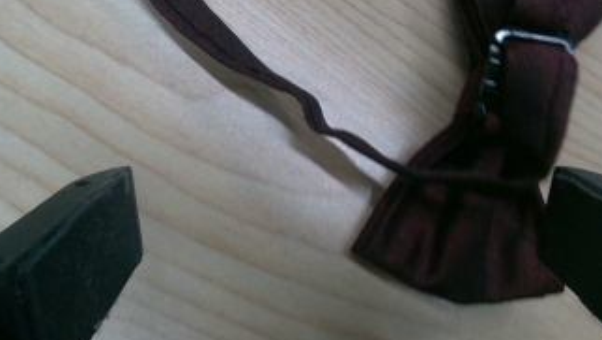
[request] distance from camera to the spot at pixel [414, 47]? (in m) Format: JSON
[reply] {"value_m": 0.129}
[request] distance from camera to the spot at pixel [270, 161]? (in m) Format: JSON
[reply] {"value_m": 0.121}
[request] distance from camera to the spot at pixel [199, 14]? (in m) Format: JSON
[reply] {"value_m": 0.120}
